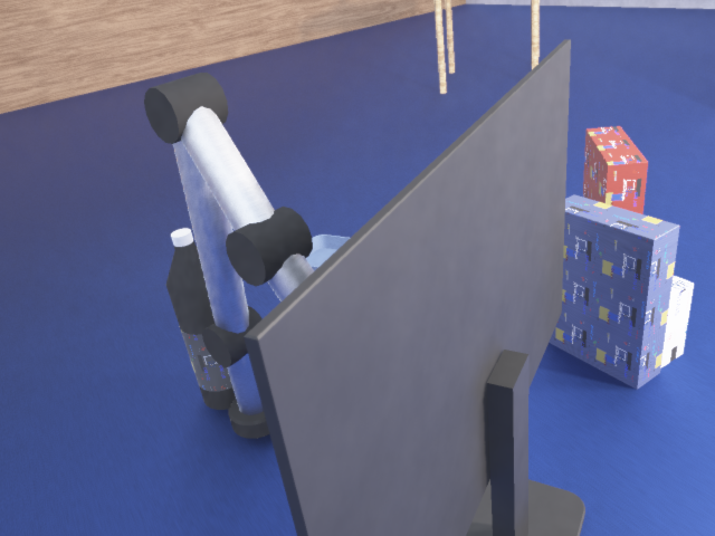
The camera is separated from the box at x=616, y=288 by 905 mm.
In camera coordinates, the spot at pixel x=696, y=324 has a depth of 1065 mm.
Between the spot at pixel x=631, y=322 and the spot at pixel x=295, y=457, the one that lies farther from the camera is the spot at pixel x=631, y=322.
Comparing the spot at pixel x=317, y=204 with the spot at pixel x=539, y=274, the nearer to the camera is the spot at pixel x=539, y=274.
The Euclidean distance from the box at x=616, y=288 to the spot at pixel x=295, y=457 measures 732 mm.
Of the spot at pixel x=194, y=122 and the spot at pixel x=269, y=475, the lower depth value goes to the spot at pixel x=194, y=122.
